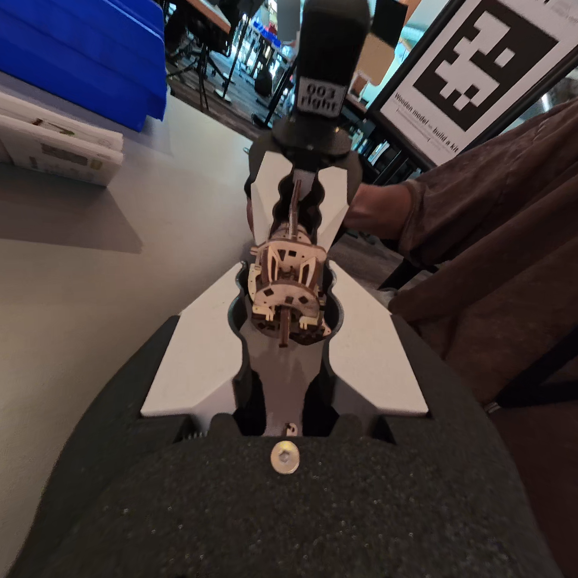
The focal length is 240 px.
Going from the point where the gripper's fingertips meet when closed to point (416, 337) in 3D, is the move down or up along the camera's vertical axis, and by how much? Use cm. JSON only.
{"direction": "down", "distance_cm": 3.1}

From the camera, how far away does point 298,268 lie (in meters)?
0.124

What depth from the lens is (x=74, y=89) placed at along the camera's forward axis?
259mm

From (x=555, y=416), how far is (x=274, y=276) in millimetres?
312

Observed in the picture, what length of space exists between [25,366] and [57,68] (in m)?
0.305

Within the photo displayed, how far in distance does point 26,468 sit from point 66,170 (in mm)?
191

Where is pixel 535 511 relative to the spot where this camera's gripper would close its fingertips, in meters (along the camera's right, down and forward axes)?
(0.232, 0.224, 0.076)

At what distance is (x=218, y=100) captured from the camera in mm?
2938

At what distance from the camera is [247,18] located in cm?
268.5

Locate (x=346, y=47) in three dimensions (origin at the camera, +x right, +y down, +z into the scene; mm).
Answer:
(40, -167, 168)

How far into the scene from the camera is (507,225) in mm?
296

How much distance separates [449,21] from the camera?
0.447m

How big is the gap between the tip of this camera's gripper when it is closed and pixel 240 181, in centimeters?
28.0

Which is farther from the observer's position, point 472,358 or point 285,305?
point 472,358

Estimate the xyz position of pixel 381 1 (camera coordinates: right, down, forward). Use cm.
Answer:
(64.6, -199.5, 168.6)

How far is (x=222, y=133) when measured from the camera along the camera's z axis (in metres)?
0.466

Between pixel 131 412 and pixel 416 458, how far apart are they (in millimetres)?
67

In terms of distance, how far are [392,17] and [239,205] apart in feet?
7.757

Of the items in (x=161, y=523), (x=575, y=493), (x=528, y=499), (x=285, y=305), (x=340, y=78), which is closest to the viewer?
(x=161, y=523)

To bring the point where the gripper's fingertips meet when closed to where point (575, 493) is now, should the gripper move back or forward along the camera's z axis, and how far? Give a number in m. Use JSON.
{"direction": "forward", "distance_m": 0.059}

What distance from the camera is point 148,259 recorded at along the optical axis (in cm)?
19.3

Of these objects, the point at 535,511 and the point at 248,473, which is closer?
the point at 248,473

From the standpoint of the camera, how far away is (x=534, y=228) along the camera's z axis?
0.279 meters

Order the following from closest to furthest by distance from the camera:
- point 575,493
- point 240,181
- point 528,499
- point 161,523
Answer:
point 161,523, point 575,493, point 528,499, point 240,181

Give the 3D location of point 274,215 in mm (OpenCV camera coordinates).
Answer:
(-10, -51, 168)

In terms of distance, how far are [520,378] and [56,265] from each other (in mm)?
416

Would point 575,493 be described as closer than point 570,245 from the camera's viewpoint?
Yes
